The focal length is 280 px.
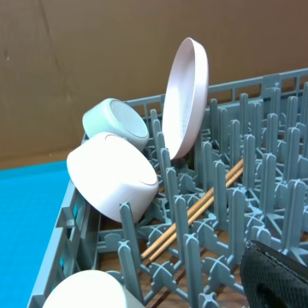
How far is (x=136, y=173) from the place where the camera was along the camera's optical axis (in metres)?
0.31

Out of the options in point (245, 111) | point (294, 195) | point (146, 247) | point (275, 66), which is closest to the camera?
point (294, 195)

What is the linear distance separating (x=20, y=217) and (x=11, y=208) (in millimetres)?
42

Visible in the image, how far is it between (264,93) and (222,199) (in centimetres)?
30.2

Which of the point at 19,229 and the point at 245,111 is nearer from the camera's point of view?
the point at 19,229

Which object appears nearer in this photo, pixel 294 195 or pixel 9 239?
pixel 294 195

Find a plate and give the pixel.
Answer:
(187, 98)

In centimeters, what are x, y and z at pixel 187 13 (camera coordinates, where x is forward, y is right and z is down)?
(52.9, 5.9, -26.0)

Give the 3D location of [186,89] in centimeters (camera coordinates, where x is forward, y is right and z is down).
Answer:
(46.7, 5.0, -10.6)

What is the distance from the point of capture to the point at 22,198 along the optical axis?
0.47 meters

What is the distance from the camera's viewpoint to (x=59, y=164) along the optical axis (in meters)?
0.54

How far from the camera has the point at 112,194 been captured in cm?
28.7

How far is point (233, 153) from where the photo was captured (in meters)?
0.45

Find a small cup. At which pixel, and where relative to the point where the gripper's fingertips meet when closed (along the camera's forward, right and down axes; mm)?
(88, 291), offset (70, -23, 49)

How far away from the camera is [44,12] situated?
1.646 ft

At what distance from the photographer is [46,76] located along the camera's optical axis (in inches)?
21.94

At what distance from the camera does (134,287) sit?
0.773 ft

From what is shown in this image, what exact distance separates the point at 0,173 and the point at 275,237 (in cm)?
50.0

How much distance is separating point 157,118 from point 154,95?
0.239 ft
